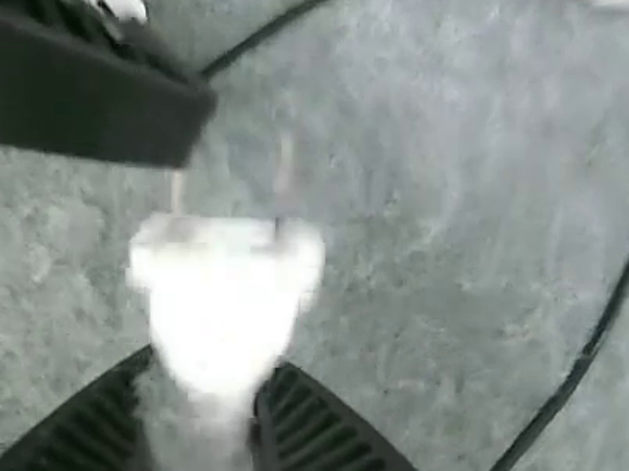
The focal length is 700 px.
camera-to-white two-prong plug at (221, 291) distance = 10.8 centimetres
depth order point (146, 82) vs point (349, 243) - farther = point (349, 243)
distance point (146, 82) to the white two-prong plug at (221, 291) = 4.4 centimetres
